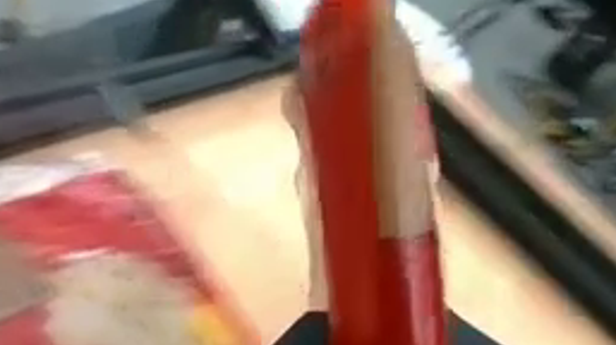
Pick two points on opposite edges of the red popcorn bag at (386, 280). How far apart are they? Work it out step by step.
Real span ≈ 1.2 cm
Edges: (326, 286), (438, 275)
Span in pixels = √((438 - 326)² + (286 - 275)²) = 113 px
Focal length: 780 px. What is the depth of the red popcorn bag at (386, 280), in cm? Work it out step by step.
Distance = focal length · real span / span in pixels = 780 · 1.2 / 113 = 8.3 cm
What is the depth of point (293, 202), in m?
0.414
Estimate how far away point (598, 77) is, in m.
3.832
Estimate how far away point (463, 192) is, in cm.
53.2
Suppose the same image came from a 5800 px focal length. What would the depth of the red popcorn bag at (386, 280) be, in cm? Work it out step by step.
Distance = focal length · real span / span in pixels = 5800 · 1.2 / 113 = 61.6 cm
